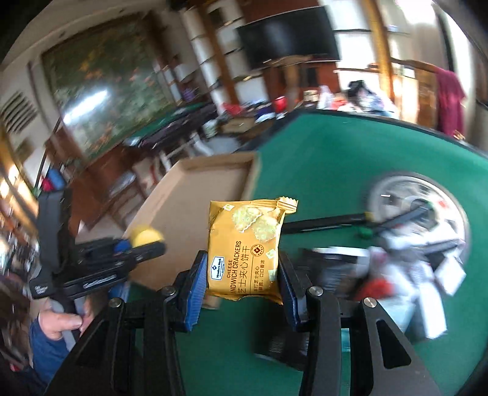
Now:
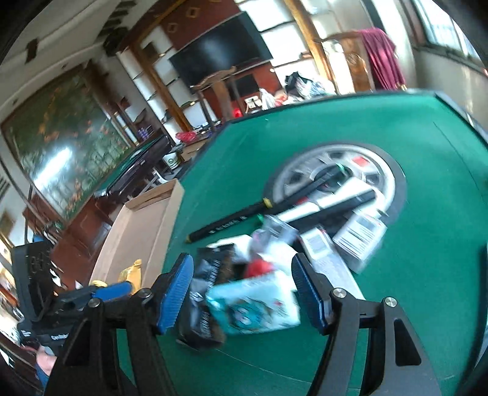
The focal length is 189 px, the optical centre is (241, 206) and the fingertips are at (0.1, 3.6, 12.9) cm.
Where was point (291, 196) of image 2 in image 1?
[392, 219]
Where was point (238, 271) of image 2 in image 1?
[355, 287]
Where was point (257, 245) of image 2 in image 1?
[380, 264]
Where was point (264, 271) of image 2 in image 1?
[389, 294]
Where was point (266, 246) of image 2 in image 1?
[387, 267]
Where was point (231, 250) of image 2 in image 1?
[355, 263]
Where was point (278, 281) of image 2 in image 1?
[404, 308]
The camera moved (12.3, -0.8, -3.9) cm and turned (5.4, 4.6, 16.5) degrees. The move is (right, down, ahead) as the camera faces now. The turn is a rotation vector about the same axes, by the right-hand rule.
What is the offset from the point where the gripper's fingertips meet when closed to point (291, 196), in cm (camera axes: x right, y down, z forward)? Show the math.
Same point in image 1: (392, 219)
Lens distortion: too large to triangulate
Depth by eye ≈ 25.0 cm
Right of the camera ≈ 6.8 cm
Down from the camera ≈ -1.4 cm
Offset = (right, down, depth) − fingertips = (6.8, -1.4, 25.0) − (0.1, 3.6, 12.9) = (6.7, -5.0, 12.1) cm
Between the fingers? no
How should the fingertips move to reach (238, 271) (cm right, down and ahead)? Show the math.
Same point in image 1: (355, 287)
Lens distortion: too large to triangulate
Depth by eye ≈ 19.3 cm
Right of the camera ≈ -0.3 cm
Down from the camera ≈ 7.0 cm
Offset = (right, down, depth) − fingertips = (-0.3, 7.0, 19.3) − (0.1, 3.6, 12.9) = (-0.4, 3.4, 6.4) cm
Between the fingers? no
